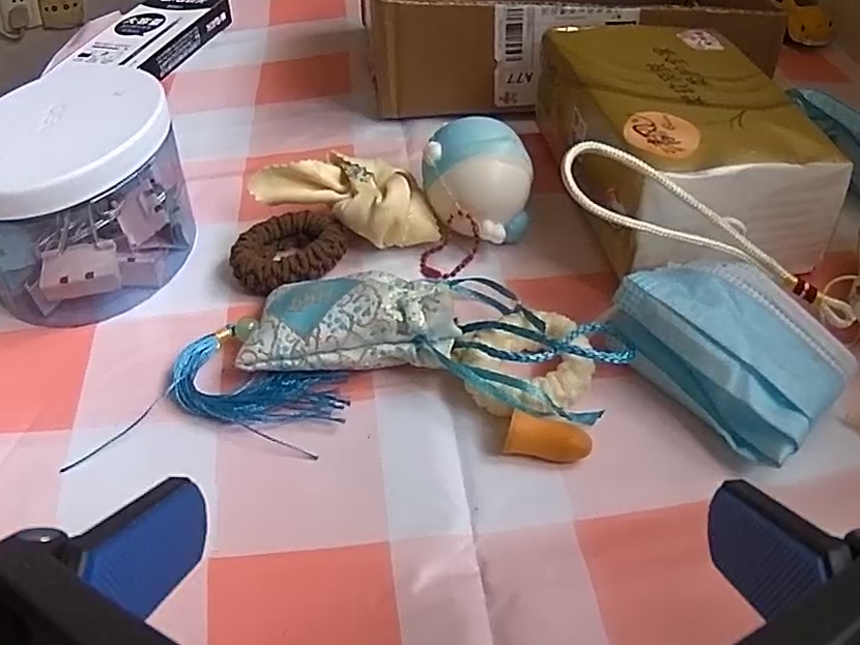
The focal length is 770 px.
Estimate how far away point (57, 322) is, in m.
0.29
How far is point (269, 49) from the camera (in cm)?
47.7
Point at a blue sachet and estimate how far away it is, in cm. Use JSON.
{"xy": [342, 323], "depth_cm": 25.8}
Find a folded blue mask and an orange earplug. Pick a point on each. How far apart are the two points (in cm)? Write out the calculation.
Folded blue mask: pixel (737, 364), depth ≈ 23.9 cm
Orange earplug: pixel (547, 439), depth ≈ 23.9 cm
Gap across the image ≈ 6.6 cm
Depth gap = 23.9 - 23.9 = 0.0 cm
Straight-line distance = sqrt(gap across the image^2 + depth gap^2) = sqrt(6.6^2 + 0.0^2) = 6.6 cm
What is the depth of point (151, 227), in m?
0.29
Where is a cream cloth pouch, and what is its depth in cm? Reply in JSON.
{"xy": [363, 204], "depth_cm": 30.9}
